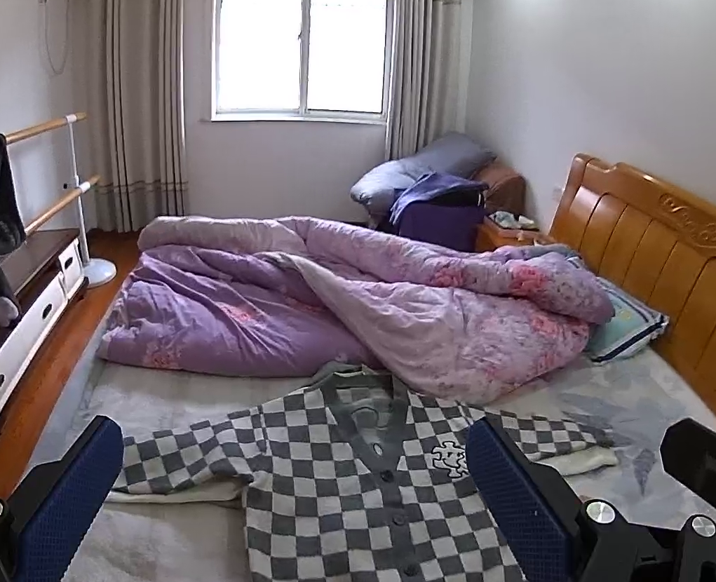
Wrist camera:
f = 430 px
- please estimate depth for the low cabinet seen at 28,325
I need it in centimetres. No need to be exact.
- Approx. 152 centimetres.
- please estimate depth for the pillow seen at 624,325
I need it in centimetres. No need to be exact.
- Approx. 139 centimetres.
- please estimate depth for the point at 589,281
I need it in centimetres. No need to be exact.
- Approx. 128 centimetres.
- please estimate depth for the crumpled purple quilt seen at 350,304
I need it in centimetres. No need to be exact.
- Approx. 120 centimetres.
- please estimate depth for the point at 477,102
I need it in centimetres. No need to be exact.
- Approx. 307 centimetres.
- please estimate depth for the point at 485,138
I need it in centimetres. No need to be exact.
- Approx. 302 centimetres.
